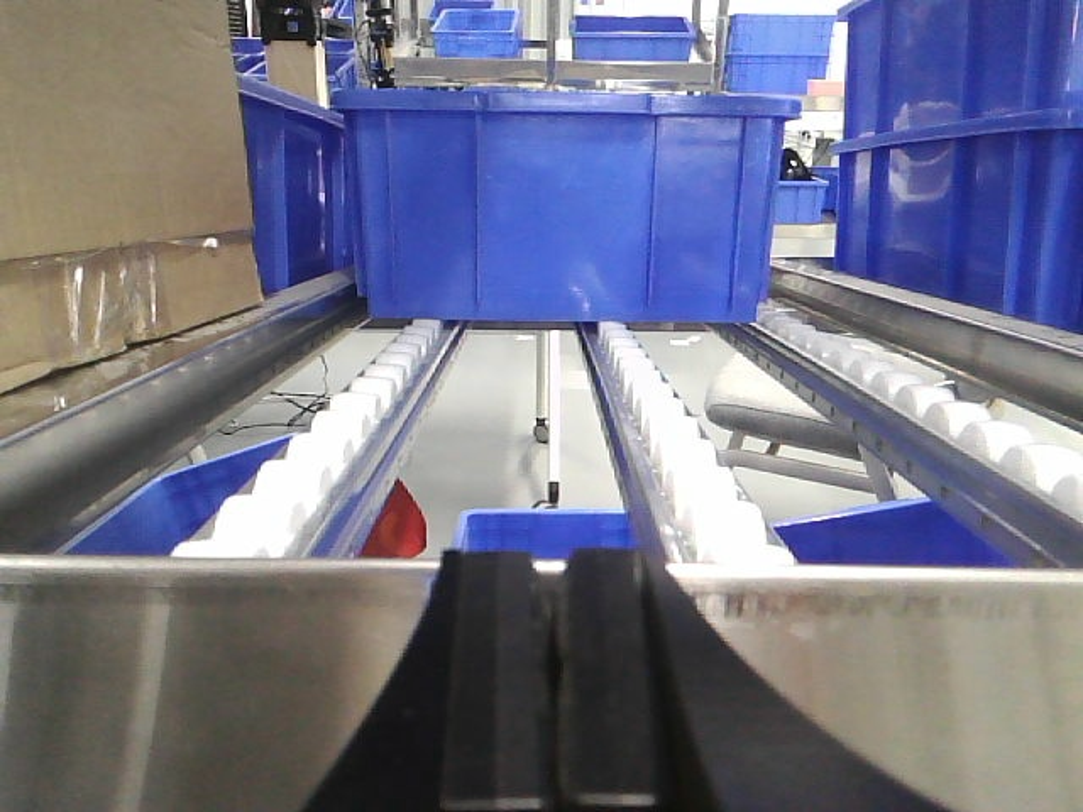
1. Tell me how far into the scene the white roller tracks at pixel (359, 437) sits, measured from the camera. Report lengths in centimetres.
Approximately 38.3 centimetres.
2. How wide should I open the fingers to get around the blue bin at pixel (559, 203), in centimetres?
Approximately 18.2 centimetres.
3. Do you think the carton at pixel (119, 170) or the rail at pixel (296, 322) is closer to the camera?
The carton.
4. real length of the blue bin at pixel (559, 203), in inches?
Approximately 13.2 inches.
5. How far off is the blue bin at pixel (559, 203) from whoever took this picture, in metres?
Approximately 0.652 metres.
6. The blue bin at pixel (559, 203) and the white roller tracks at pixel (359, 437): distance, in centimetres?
Approximately 32.9 centimetres.
